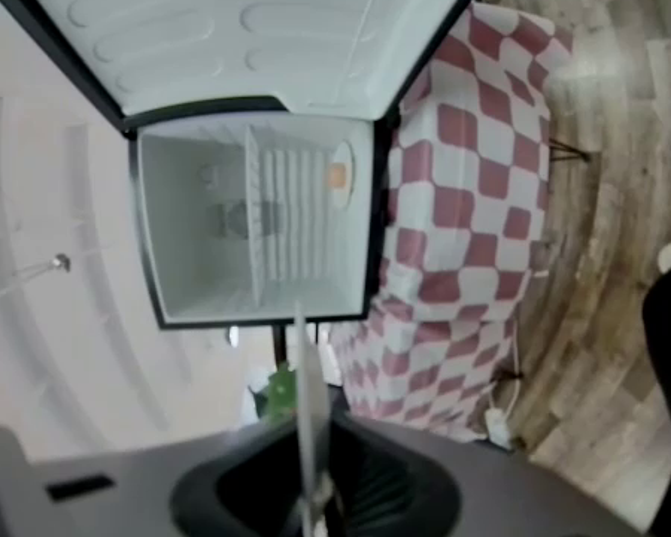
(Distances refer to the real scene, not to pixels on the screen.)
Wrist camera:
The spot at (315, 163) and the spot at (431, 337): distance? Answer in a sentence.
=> The estimated distance from the spot at (431, 337) to the spot at (315, 163) is 488 mm.
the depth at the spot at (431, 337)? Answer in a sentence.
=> The picture puts the spot at (431, 337) at a depth of 409 mm.
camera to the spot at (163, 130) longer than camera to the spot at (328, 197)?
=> No.
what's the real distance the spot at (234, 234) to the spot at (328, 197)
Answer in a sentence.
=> Between the spot at (234, 234) and the spot at (328, 197), the distance is 265 mm.
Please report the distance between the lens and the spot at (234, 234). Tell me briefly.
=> The spot at (234, 234) sits 563 mm from the camera.
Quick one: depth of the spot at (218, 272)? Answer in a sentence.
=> The estimated depth of the spot at (218, 272) from the camera is 574 mm.
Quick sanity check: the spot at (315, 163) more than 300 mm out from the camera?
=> Yes.
